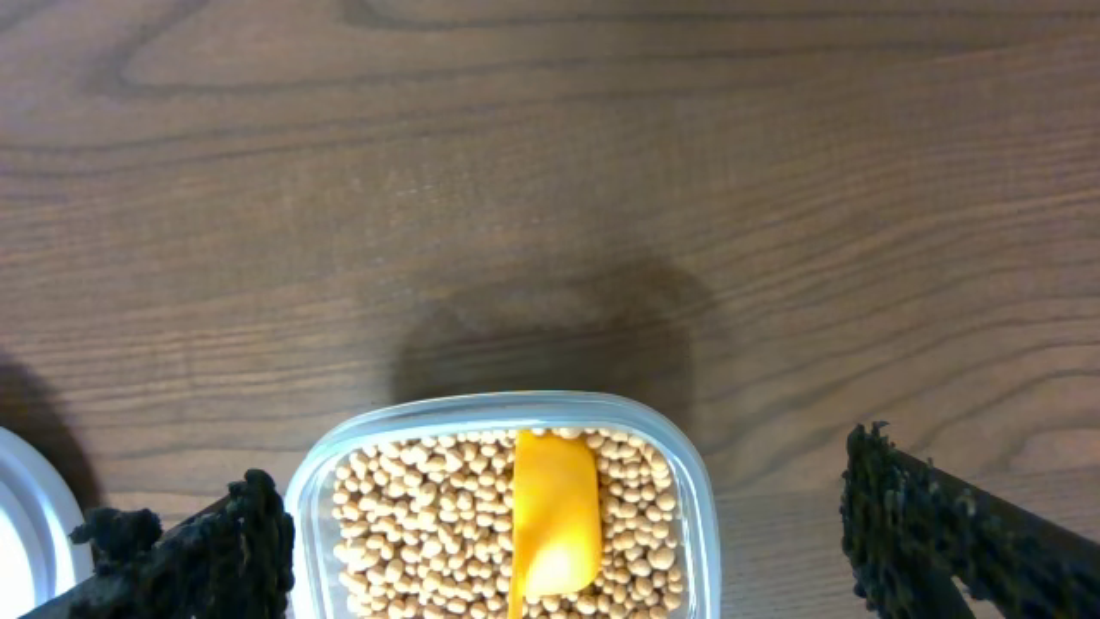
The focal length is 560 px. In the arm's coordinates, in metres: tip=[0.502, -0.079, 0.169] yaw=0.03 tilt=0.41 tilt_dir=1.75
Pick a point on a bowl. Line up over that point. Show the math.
Bowl: pixel (528, 410)
Spot straight below the gripper: (566, 394)
Gap right in the picture: about -0.014 m
Gap up in the picture: about -0.006 m
Picture right, in the arm's axes = (cos(yaw), sin(yaw)) = (cos(0.03), sin(0.03)) = (1.000, 0.030)
Picture up, in the arm's axes = (-sin(yaw), cos(yaw)) = (-0.030, 1.000)
Move = gap right * picture right + gap up * picture up = -0.014 * (1.000, 0.030) + (-0.006) * (-0.030, 1.000) = (-0.014, -0.006) m
Goal = tip + move = (0.502, -0.079) + (-0.014, -0.006) = (0.488, -0.085) m
Distance to move = sqrt((-0.014)^2 + (-0.006)^2) = 0.015 m
Lined up to begin with (within 0.02 m)? 0.015 < 0.02, so yes
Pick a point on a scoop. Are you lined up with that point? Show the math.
Scoop: pixel (556, 489)
Spot straight below the gripper: (566, 394)
Gap right in the picture: about -0.004 m
Gap up in the picture: about -0.036 m
Picture right, in the arm's axes = (cos(yaw), sin(yaw)) = (cos(0.03), sin(0.03)) = (1.000, 0.030)
Picture up, in the arm's axes = (-sin(yaw), cos(yaw)) = (-0.030, 1.000)
Move = gap right * picture right + gap up * picture up = -0.004 * (1.000, 0.030) + (-0.036) * (-0.030, 1.000) = (-0.003, -0.036) m
Goal = tip + move = (0.502, -0.079) + (-0.003, -0.036) = (0.499, -0.115) m
Distance to move = sqrt((-0.003)^2 + (-0.036)^2) = 0.036 m
Lined up (within 0.02 m)? 0.036 >= 0.02, so no
